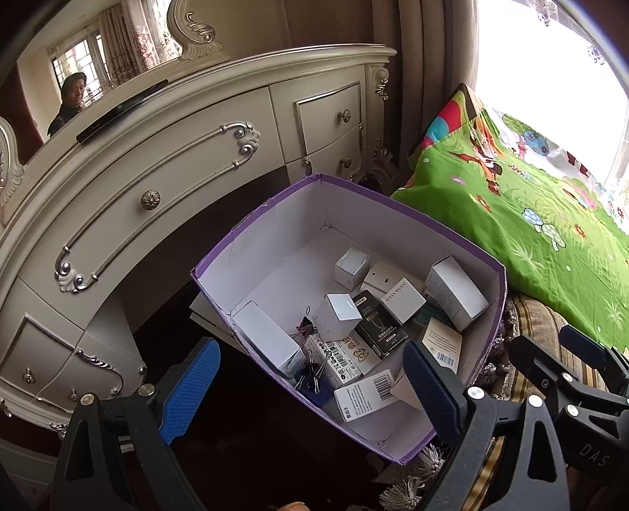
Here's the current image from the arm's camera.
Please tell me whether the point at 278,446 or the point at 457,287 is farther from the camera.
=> The point at 278,446
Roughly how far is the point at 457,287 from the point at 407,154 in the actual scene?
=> Around 49 cm
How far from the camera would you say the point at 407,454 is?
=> Around 14 cm
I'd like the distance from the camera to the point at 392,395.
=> Around 23 cm
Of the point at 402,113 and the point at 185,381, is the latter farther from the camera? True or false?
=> False
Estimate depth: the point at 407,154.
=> Around 58 cm
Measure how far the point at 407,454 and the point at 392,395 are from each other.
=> Around 9 cm
